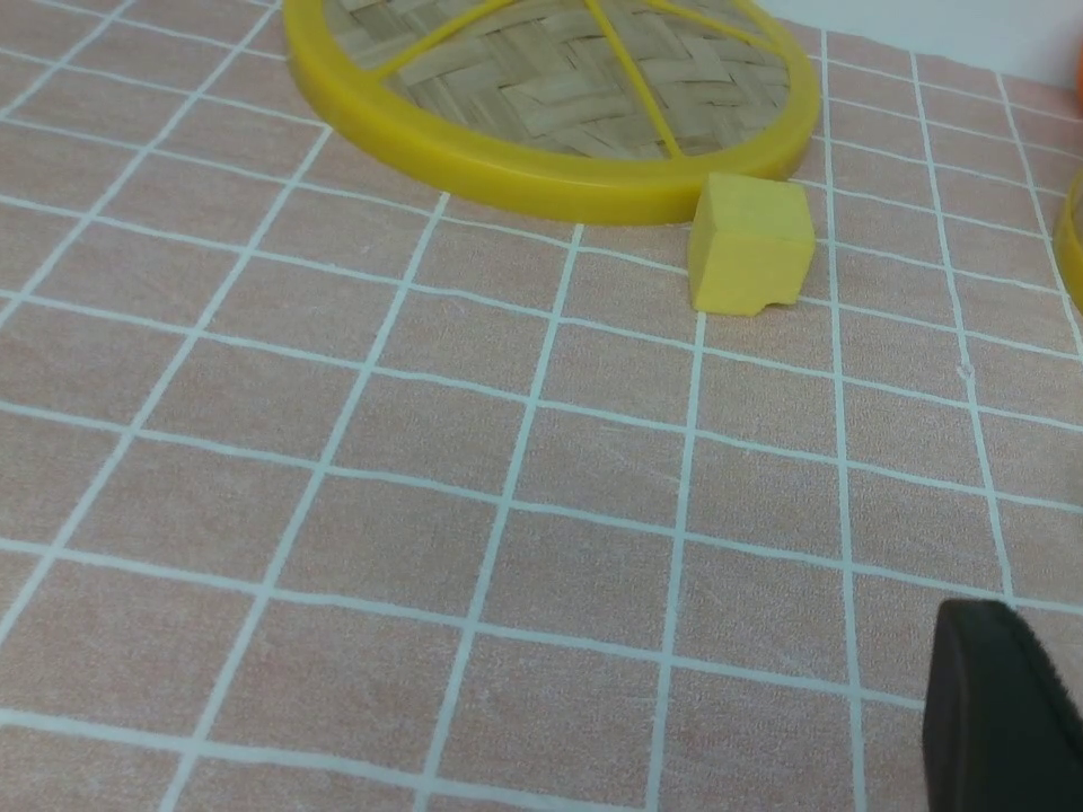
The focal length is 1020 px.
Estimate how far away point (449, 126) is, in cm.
36.0
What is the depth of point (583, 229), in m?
0.375
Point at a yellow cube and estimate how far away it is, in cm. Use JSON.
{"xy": [751, 240], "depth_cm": 33.7}
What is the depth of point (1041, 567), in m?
0.311
